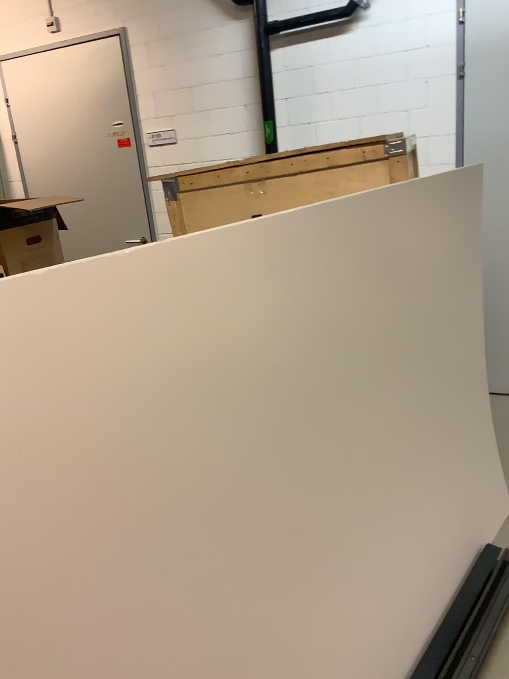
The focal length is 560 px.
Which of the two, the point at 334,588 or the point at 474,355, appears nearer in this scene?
the point at 334,588

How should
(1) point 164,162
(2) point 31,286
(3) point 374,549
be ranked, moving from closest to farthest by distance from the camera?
(2) point 31,286
(3) point 374,549
(1) point 164,162

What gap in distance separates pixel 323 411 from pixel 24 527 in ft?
2.59

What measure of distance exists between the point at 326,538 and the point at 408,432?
1.63 feet

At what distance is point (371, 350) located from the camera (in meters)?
1.60

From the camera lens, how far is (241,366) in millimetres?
1226

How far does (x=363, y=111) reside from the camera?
3143 mm

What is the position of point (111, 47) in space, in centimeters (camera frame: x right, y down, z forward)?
(-91, -183, 361)

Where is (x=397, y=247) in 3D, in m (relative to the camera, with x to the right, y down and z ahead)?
(0.43, -0.25, 1.66)

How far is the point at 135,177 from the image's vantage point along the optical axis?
384 centimetres

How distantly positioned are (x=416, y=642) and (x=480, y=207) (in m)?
1.58

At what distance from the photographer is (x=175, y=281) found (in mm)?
1086

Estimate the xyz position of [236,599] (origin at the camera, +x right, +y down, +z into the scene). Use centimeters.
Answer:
(-4, 58, 122)

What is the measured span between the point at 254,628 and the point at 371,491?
54cm

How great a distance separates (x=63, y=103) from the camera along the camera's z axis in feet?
12.8

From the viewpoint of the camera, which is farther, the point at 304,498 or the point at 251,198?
the point at 251,198

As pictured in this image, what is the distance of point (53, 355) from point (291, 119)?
2762mm

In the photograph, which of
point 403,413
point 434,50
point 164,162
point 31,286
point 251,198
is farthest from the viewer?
point 164,162

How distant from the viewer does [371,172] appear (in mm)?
1735

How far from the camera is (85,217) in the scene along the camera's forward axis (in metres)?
4.05

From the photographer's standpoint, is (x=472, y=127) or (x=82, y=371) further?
(x=472, y=127)

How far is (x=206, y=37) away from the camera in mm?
3377

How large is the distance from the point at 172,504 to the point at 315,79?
2.79 metres
